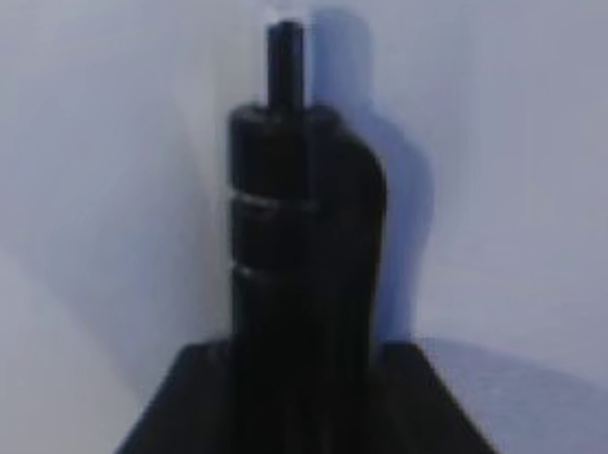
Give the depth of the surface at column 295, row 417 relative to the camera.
11.1 centimeters.
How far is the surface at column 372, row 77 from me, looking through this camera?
11.3 centimeters.
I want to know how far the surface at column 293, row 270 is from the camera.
10.7 centimeters.
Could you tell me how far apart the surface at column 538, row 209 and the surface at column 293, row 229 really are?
2.9 centimeters.
